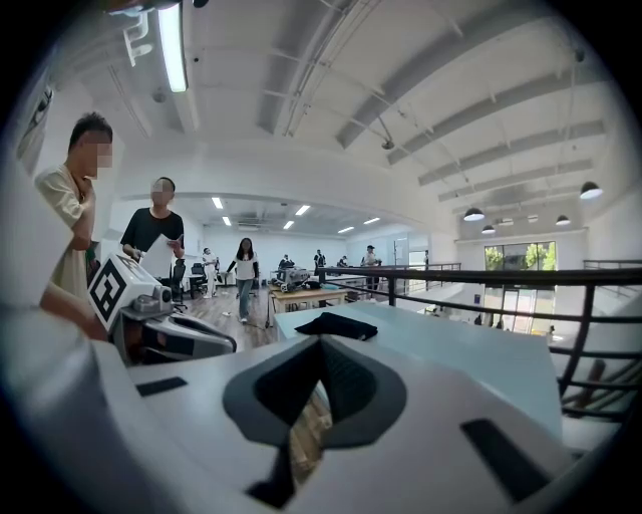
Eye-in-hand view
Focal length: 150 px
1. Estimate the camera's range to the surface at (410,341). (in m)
0.546
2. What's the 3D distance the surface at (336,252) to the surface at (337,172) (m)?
3.744
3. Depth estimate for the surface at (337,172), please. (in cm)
284.9
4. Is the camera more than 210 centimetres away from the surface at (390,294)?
no
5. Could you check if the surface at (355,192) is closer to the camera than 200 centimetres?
no
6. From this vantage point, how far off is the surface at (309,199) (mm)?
2543
